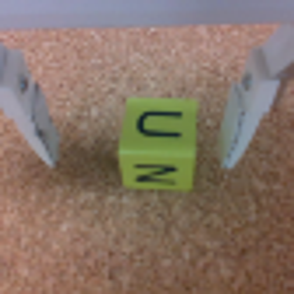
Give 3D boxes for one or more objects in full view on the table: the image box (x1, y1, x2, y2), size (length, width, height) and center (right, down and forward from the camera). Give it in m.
- green letter cube: [119, 98, 200, 192], [0.035, 0.035, 0.035], [0.006, 0.000, 0.187] m

